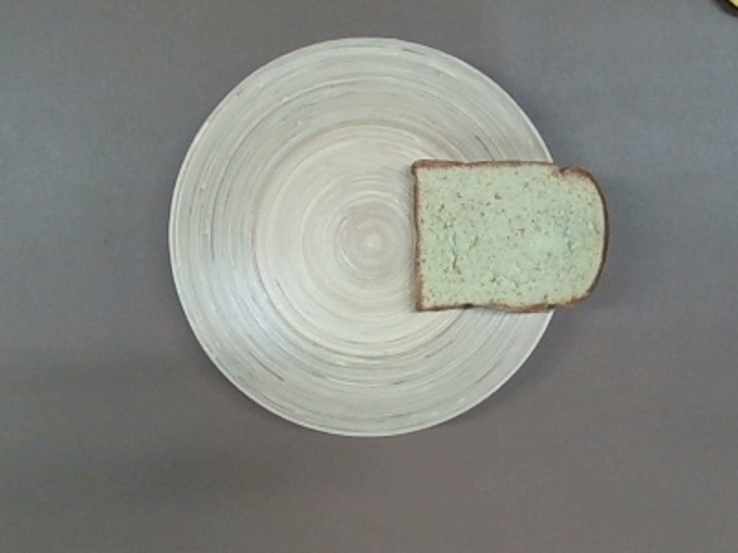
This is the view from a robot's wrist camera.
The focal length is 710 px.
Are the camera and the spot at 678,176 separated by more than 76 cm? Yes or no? no
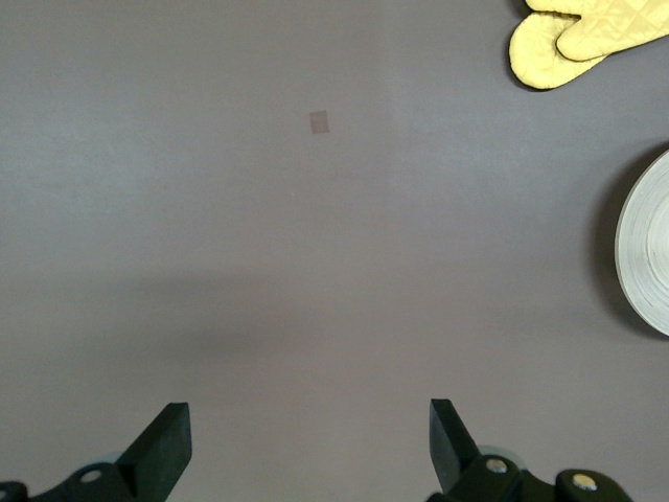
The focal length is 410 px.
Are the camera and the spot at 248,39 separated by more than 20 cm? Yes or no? yes
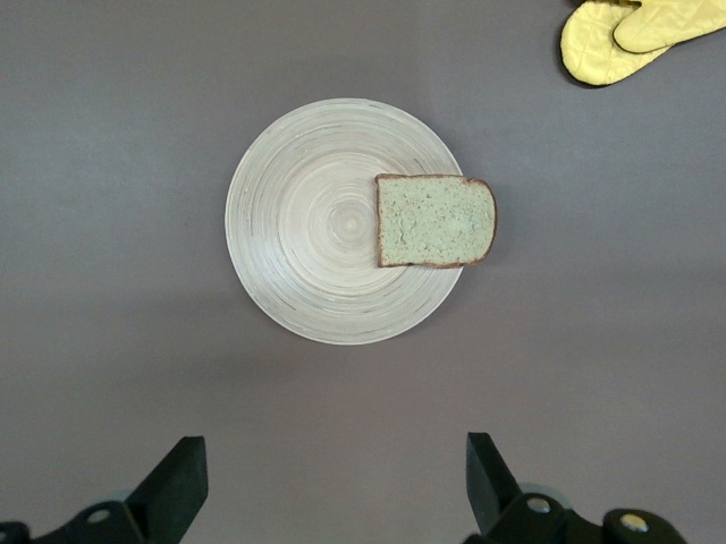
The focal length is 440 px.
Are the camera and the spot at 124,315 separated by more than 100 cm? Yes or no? no
